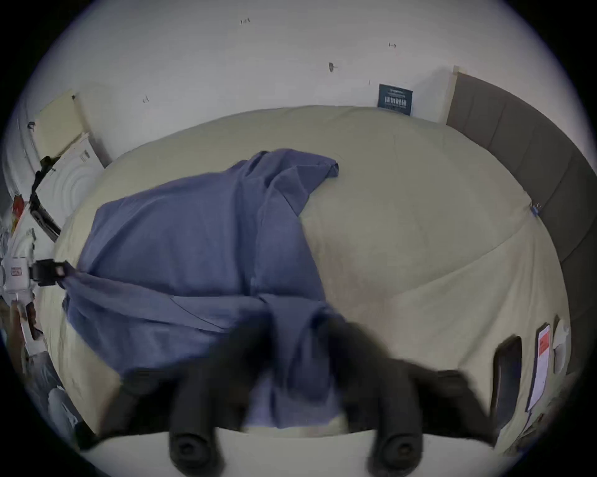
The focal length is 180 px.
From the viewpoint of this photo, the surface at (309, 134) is 37 centimeters away.
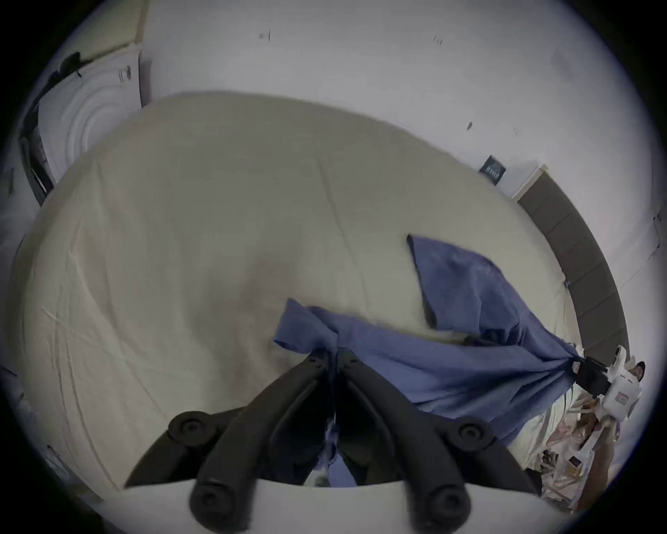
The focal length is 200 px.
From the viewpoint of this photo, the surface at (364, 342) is 17 centimeters away.
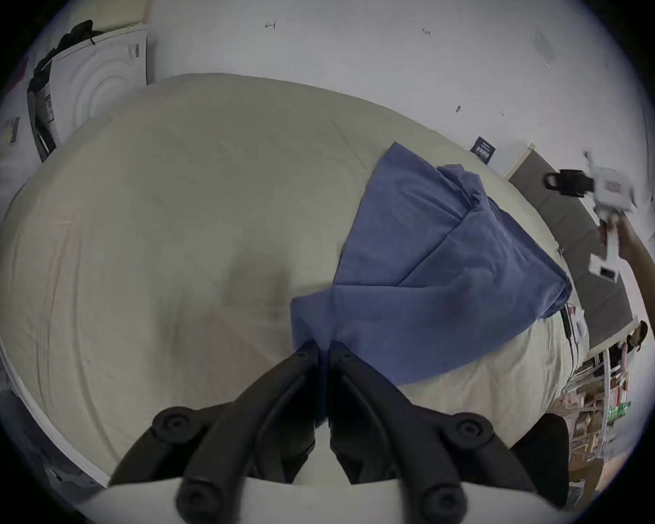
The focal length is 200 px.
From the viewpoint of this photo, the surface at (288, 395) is 6 centimeters away.
